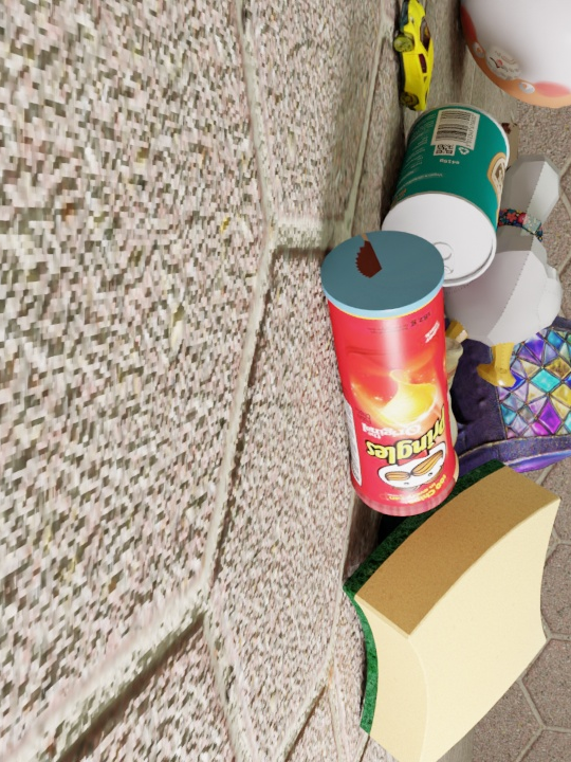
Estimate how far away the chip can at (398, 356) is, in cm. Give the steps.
Edges: (378, 231), (400, 516)
Physical span across the view ≈ 20.7 cm
Apparent span = √((400 − 378)² + (516 − 231)²) = 286 px
Focal length ≈ 970 px
Depth = focal length × physical span ÷ apparent span = 970 × 20.7 ÷ 286 = 70.2 cm
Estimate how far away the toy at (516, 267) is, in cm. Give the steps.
Edges: (541, 156), (496, 385)
Physical span across the view ≈ 26.0 cm
Apparent span = √((541 − 496)² + (385 − 156)²) = 233 px
Depth = focal length × physical span ÷ apparent span = 970 × 26.0 ÷ 233 = 108.2 cm
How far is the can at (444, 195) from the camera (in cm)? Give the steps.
Edges: (493, 118), (443, 282)
Physical span across the view ≈ 15.5 cm
Apparent span = √((493 − 443)² + (282 − 118)²) = 171 px
Depth = focal length × physical span ÷ apparent span = 970 × 15.5 ÷ 171 = 87.9 cm
